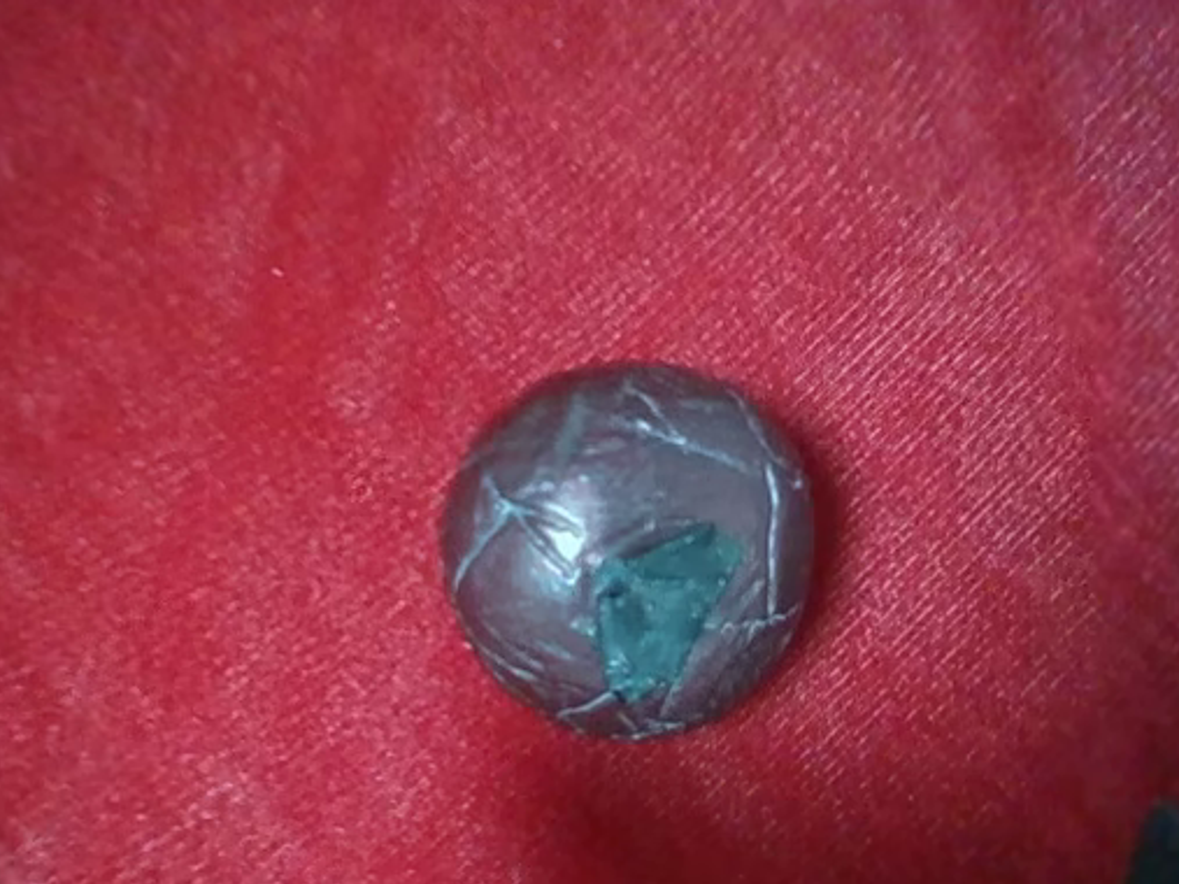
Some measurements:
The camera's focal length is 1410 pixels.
Teleop here, how wide is the small crackled maroon-grey ball so I can set the jaws?
(1) 0.052 meters (2) 0.108 meters
(1) 0.052 meters
Camera distance of the small crackled maroon-grey ball?
(1) 0.187 meters (2) 0.333 meters
(1) 0.187 meters
